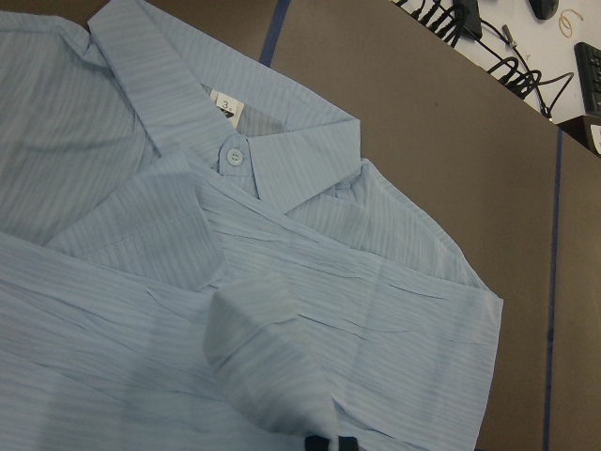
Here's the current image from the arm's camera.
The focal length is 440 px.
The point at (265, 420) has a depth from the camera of 0.187 m.
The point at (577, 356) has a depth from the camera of 0.498 m.
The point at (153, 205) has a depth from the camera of 0.272 m.
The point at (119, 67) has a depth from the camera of 0.278 m.
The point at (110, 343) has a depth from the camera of 0.250 m.
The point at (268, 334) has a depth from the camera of 0.196 m.
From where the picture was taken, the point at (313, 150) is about 0.346 m away.
